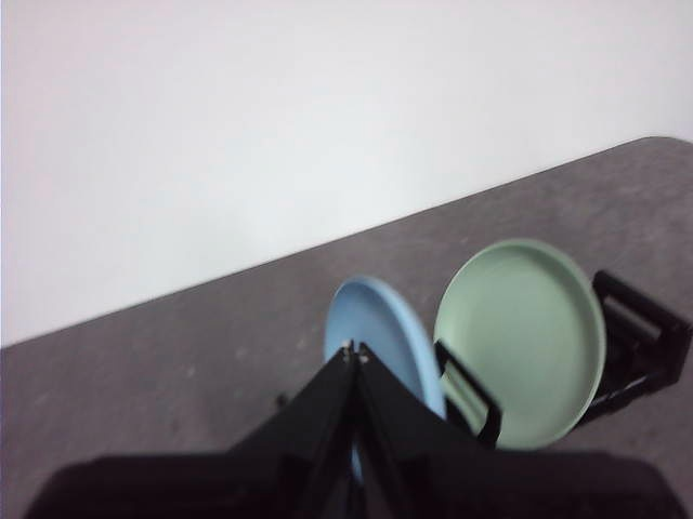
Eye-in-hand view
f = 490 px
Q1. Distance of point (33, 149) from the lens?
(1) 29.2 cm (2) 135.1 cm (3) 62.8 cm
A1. 3

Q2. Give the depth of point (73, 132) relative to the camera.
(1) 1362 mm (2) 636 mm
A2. 2

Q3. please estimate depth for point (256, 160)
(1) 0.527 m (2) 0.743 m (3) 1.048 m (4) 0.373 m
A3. 2

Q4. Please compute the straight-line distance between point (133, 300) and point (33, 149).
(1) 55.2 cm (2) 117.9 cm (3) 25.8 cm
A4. 3

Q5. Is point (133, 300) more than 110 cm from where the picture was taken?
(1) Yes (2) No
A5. 2

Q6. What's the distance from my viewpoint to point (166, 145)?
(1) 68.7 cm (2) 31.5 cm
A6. 1

